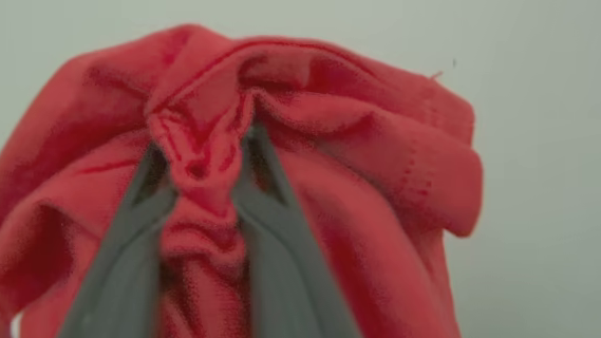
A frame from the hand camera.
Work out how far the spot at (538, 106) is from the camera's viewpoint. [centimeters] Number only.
50.8
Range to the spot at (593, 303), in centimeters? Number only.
56.3
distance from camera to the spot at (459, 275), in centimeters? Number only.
55.5
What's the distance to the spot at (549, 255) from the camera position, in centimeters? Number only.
54.9
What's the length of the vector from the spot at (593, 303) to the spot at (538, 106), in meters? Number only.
0.198
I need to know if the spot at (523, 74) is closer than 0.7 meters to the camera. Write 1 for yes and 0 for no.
1
